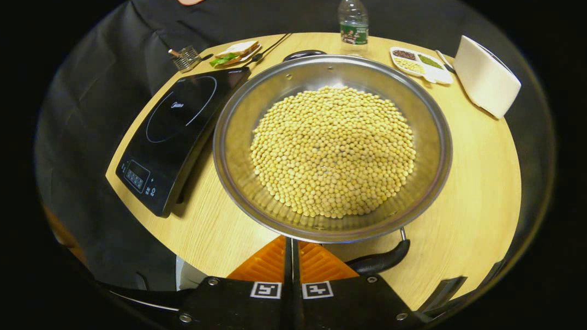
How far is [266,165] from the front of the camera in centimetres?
21.0

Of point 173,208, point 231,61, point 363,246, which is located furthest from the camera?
point 231,61

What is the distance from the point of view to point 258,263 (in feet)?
0.305

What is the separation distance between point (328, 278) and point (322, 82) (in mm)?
262

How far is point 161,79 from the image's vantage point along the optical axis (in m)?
0.685

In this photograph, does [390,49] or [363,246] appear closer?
[363,246]

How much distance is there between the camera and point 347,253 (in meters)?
0.171

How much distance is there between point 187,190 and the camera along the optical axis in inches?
9.94

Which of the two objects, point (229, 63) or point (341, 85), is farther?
point (229, 63)

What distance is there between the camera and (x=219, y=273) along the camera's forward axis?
0.602ft

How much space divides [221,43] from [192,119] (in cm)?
69.7

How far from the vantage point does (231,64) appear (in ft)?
1.362

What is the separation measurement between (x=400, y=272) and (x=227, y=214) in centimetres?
24.3

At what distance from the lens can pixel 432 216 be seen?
162 mm

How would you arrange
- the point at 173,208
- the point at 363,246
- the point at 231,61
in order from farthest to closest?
the point at 231,61
the point at 173,208
the point at 363,246

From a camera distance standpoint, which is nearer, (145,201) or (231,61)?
(145,201)

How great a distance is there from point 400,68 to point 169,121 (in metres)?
0.496

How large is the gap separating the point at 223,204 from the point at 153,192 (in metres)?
0.119

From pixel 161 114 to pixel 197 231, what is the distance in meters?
0.290

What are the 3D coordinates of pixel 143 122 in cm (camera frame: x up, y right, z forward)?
(11.5, -36.7, 29.6)

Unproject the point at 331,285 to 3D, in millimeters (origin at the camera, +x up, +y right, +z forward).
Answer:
(-66, 19, 64)

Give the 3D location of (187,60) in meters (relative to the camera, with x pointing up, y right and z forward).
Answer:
(0.445, -0.399, 0.452)

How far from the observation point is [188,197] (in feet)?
0.808
